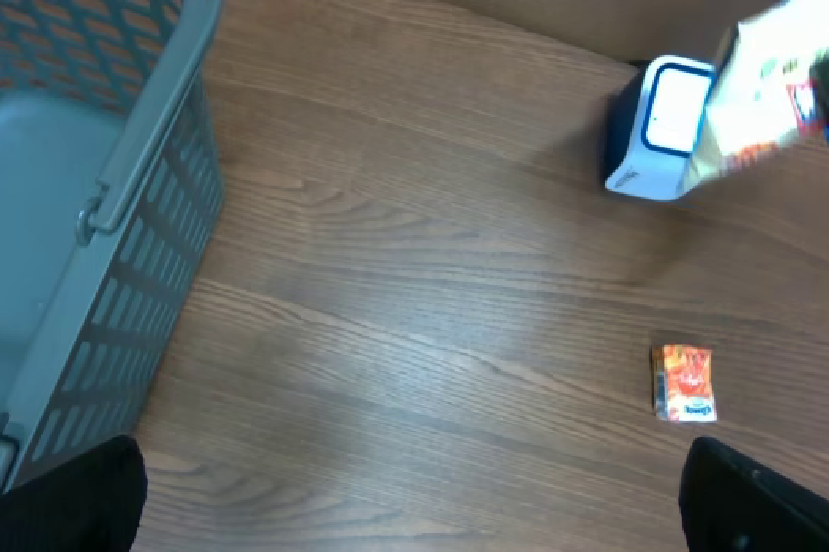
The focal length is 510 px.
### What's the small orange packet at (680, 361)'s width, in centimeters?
5.4 centimeters

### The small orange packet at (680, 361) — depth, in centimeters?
I'd say 51.1 centimeters.

